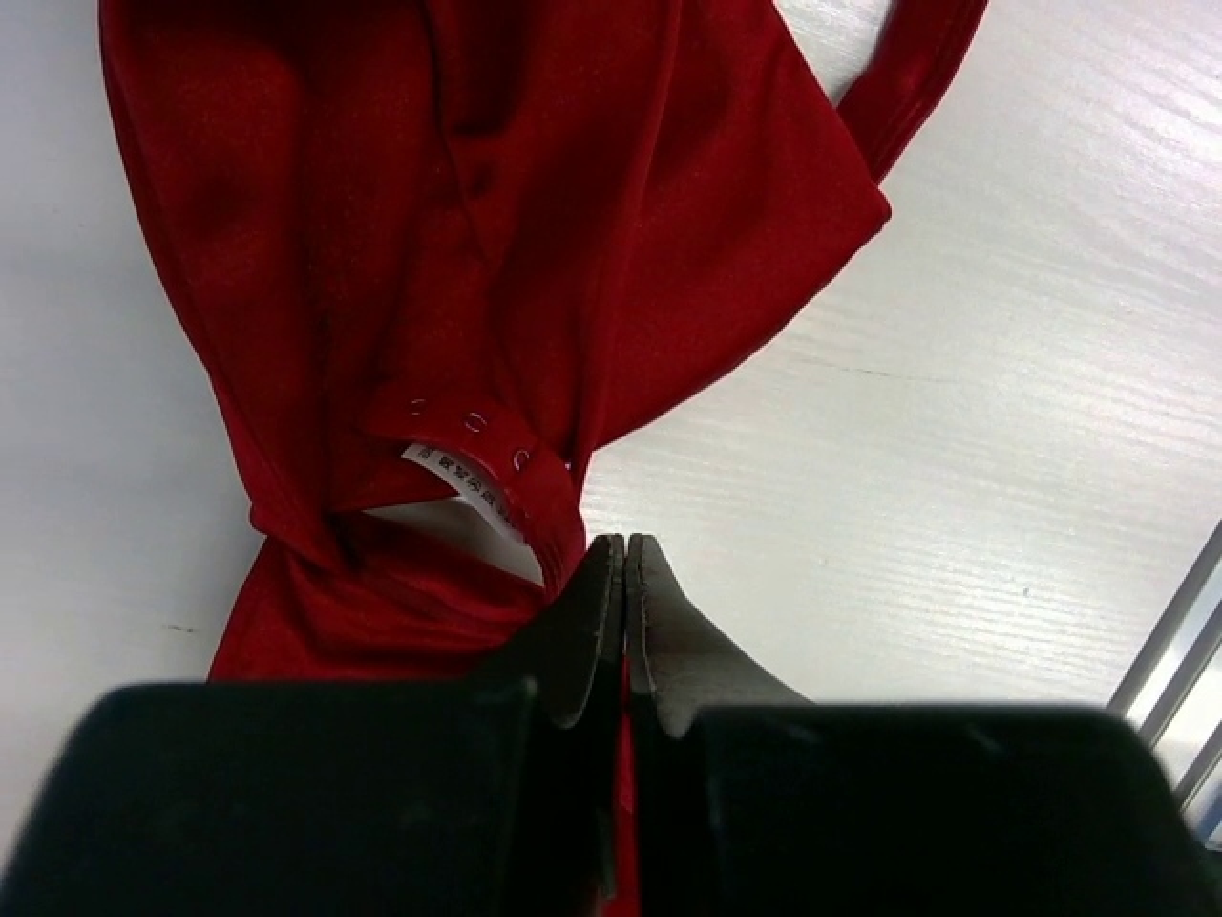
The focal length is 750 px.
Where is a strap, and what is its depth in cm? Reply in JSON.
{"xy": [892, 96], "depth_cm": 15.3}
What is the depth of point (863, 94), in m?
0.155
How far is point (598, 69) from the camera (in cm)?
12.1
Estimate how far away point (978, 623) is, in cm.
21.8
